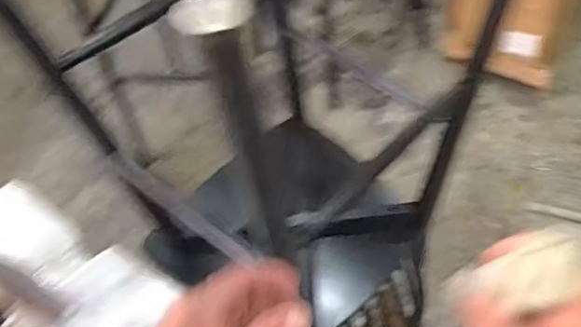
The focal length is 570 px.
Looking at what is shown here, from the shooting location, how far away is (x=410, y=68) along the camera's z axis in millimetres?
2086

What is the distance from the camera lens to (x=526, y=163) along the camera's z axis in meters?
1.709

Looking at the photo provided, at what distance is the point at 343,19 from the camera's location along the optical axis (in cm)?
208.1

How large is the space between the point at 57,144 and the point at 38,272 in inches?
43.24

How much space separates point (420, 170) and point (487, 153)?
0.772 metres

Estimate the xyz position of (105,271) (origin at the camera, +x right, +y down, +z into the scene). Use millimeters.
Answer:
(-253, 158, 871)

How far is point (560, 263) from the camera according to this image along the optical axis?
0.910ft

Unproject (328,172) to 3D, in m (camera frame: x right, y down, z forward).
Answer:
(0.084, 0.021, 1.151)

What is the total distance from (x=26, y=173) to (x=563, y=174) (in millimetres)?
1652

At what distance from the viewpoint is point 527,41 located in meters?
1.703

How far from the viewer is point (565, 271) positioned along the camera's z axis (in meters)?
0.276

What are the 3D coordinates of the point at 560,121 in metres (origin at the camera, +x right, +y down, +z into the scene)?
(0.916, -0.147, 1.814)

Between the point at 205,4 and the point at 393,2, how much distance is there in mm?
1875

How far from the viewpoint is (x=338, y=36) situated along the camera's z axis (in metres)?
2.095

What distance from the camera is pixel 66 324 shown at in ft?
2.702

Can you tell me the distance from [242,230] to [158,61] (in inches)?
11.10

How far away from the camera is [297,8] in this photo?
2001mm

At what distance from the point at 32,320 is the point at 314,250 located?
440 millimetres
